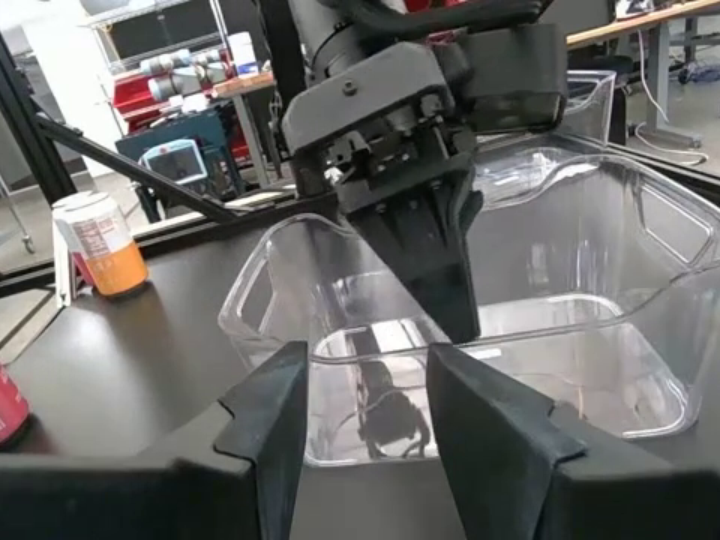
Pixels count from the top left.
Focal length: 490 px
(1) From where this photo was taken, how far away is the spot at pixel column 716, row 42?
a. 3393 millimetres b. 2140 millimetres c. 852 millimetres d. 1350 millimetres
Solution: a
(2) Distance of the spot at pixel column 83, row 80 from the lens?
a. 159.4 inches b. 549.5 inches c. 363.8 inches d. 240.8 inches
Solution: a
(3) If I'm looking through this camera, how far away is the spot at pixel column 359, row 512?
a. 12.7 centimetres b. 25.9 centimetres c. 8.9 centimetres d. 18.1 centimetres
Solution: b
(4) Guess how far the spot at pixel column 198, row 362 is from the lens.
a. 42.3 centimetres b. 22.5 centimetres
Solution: a
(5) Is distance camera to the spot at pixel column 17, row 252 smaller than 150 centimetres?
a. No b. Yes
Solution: a
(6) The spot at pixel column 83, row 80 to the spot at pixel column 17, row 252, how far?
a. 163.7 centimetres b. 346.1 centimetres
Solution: a
